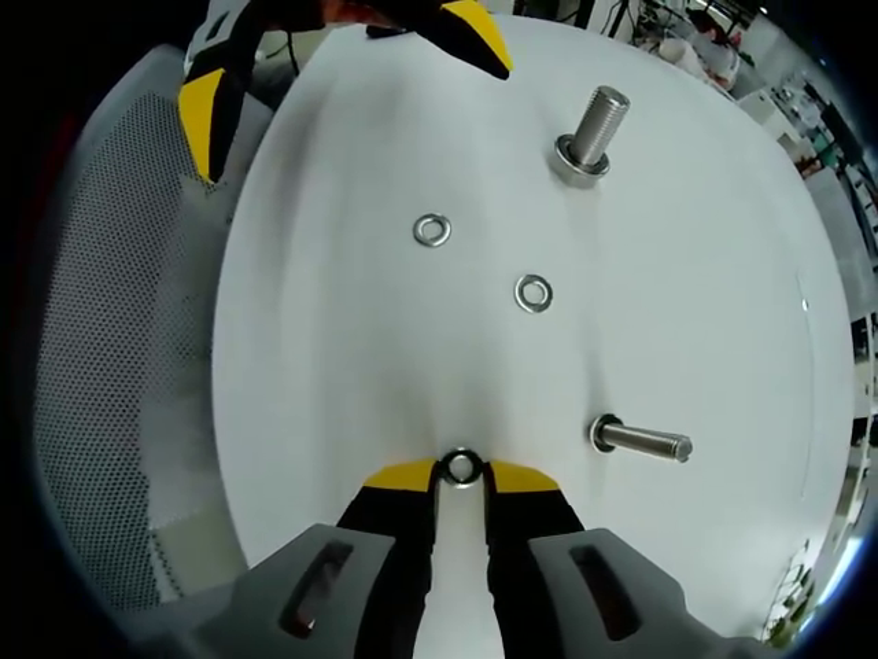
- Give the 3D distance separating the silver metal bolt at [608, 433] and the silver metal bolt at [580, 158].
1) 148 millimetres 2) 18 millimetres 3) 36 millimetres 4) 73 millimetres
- 1
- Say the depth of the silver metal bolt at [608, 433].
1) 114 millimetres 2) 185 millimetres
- 1
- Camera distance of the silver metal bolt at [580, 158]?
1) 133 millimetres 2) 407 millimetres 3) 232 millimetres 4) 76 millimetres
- 1
